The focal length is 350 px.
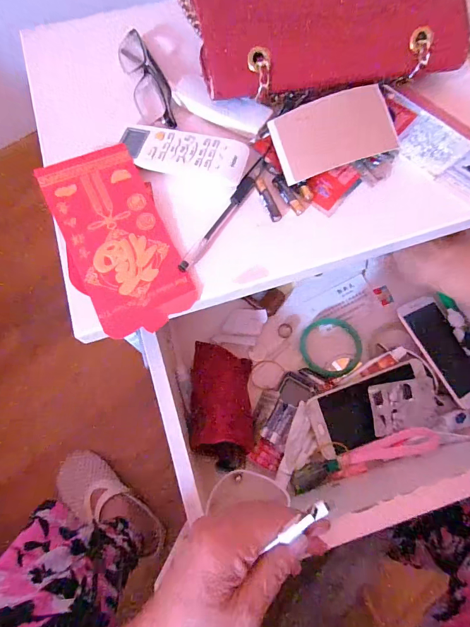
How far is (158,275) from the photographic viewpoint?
30.8cm

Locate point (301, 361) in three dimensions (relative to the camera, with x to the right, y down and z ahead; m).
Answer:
(0.083, 0.061, 0.443)

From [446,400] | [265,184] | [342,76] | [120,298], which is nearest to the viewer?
[120,298]

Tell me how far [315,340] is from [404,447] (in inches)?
6.09

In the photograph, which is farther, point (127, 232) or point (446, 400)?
point (446, 400)

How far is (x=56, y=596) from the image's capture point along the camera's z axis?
353mm

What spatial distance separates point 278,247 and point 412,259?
163 millimetres

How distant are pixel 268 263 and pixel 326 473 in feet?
0.806

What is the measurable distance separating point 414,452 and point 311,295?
216mm

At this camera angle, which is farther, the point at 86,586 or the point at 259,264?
the point at 86,586

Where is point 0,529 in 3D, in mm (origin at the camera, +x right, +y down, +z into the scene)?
(-374, 345, 564)

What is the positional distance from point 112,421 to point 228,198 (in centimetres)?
54.9

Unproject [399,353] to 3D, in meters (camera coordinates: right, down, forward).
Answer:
(0.198, 0.048, 0.425)

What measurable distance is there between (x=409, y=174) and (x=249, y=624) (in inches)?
14.86

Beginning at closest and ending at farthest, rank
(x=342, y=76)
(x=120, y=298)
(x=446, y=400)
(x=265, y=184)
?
1. (x=120, y=298)
2. (x=265, y=184)
3. (x=342, y=76)
4. (x=446, y=400)

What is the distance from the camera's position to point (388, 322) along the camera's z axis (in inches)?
17.77

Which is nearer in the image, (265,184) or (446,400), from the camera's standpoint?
(265,184)

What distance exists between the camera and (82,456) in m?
0.667

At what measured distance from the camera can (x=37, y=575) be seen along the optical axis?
14.70 inches

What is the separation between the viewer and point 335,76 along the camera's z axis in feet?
1.216

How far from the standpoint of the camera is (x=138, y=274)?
30.8cm

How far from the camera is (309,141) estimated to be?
335 mm

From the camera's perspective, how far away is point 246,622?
0.673ft
